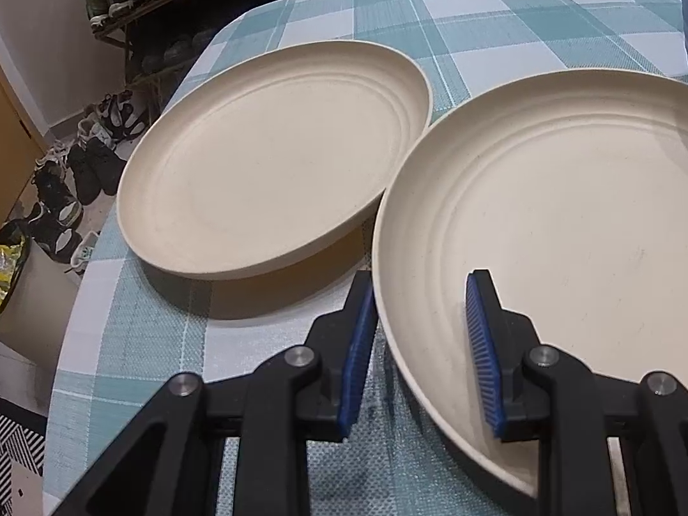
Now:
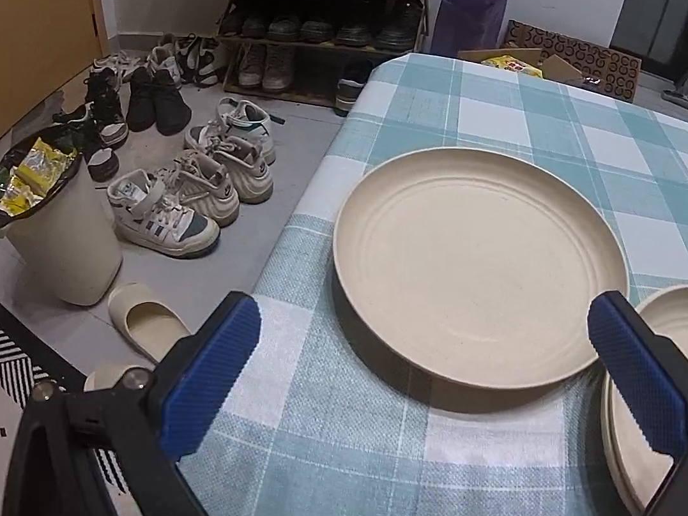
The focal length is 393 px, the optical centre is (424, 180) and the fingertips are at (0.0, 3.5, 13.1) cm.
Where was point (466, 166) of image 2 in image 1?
[264, 74]
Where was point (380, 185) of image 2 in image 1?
[173, 130]
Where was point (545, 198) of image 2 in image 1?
[350, 67]
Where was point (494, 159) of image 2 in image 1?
[288, 55]
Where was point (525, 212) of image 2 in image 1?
[331, 90]
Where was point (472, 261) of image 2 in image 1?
[265, 157]
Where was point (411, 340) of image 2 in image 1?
[191, 254]
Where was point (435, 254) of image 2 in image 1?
[229, 166]
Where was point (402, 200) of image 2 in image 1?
[200, 132]
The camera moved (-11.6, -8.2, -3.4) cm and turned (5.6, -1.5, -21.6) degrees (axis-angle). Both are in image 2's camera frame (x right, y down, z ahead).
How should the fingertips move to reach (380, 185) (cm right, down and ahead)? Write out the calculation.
Match in image 1: (173, 130)
Lens distortion: too large to triangulate
Depth: about 28.3 cm
Right of the camera = (x - centre x) * depth / focal length = (380 - 424) * 28.3 / 393 = -3.2 cm
Down from the camera = (y - centre y) * depth / focal length = (185 - 180) * 28.3 / 393 = 0.4 cm
From the fingertips = (right, down, depth) - fingertips = (-3.2, 0.4, 28.3) - (0.0, 3.5, 13.1) = (-3.2, -3.1, 15.2) cm
Would the fingertips close on that exact spot? no
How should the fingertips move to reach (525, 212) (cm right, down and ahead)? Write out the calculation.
Match in image 1: (331, 90)
Lens distortion: small
Corrected for the turn = (331, 90) rotated by (-5.6, 1.5, 21.6) degrees = (375, 104)
Shift in x = 375 - 525 = -150 px
Pixels from centre = 375 - 424 = -49 px
Depth = (focal length * move right - pixels from centre * move ahead) / shift = (393 * (-11.6) - (-49) * (-3.4)) / (-150) = (-4558.8 - 166.6) / (-150) = -4725.4 / (-150) = 31.5 cm
Right of the camera: about 8.3 cm
Down from the camera: about 2.6 cm
From the fingertips = (right, down, depth) - fingertips = (8.3, 2.6, 31.5) - (0.0, 3.5, 13.1) = (8.3, -0.9, 18.4) cm
Would the fingertips close on that exact spot? no
